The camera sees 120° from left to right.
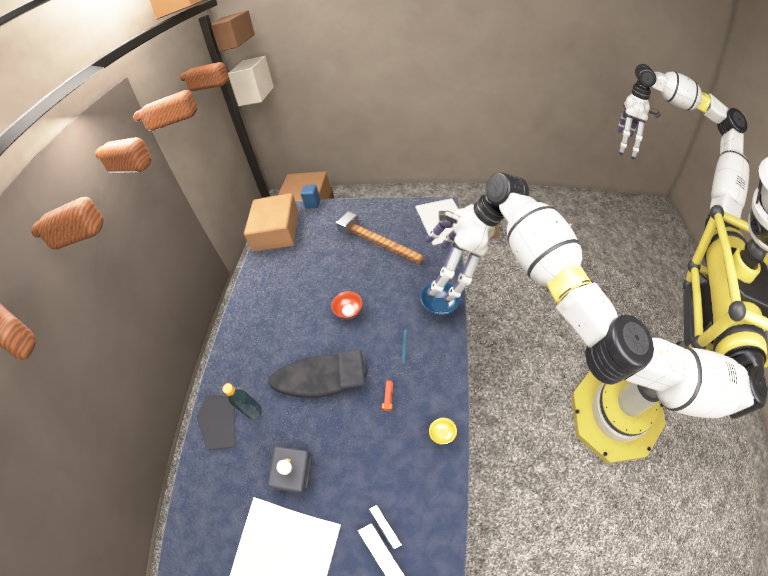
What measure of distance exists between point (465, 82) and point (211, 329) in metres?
2.35

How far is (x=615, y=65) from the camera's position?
1846 millimetres

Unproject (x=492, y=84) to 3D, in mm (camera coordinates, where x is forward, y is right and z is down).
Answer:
(2158, 734, -1378)

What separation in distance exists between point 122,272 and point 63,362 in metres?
0.52

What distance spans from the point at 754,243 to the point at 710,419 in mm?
1505

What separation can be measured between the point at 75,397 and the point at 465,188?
286.6 cm

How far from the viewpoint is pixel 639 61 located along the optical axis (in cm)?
176.7

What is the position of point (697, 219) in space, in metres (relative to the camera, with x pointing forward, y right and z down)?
(2.204, 2.560, -0.559)

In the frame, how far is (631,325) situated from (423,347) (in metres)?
0.71

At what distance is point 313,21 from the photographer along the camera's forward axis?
1893 millimetres

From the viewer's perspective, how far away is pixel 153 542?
4.510 feet

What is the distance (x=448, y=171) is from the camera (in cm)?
279.2

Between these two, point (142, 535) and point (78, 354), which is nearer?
point (78, 354)

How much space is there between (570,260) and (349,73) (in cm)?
213.5

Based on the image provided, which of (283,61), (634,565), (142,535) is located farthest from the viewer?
(283,61)

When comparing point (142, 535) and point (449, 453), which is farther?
point (142, 535)

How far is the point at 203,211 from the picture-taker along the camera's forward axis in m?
2.09

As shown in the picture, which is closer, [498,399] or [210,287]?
[498,399]

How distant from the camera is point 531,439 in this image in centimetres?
162.8

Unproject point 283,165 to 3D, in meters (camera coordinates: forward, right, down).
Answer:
(2.860, -0.833, -1.015)

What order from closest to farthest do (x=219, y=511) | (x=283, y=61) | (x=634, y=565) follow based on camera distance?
1. (x=219, y=511)
2. (x=634, y=565)
3. (x=283, y=61)

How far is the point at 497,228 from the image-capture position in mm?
2385

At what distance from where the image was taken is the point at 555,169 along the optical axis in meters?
2.63
